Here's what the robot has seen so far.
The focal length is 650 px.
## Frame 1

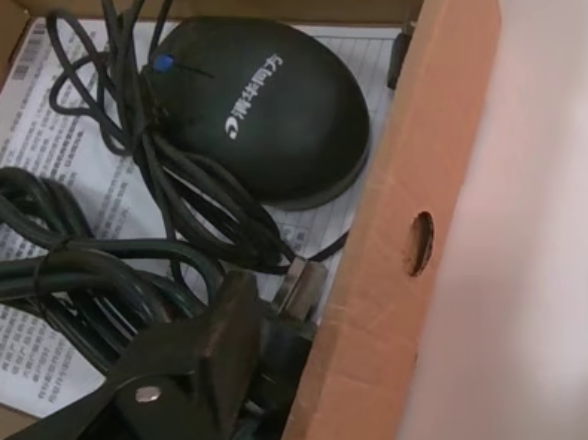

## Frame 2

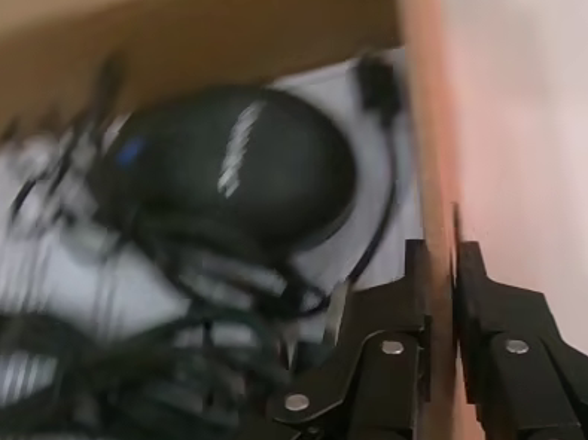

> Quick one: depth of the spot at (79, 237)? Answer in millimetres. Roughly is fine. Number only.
262
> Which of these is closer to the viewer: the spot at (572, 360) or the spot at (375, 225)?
spot at (572, 360)
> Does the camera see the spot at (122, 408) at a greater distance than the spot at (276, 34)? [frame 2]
No.
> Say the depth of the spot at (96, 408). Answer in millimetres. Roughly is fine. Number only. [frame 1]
109
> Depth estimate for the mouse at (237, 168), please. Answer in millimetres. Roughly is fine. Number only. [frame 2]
206
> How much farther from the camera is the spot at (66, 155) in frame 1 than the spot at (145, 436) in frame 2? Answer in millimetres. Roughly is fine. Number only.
95
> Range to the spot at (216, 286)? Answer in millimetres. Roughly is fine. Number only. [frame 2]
208
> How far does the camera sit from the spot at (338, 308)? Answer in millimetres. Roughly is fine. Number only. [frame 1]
154
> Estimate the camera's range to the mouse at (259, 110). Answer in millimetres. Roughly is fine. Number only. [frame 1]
207
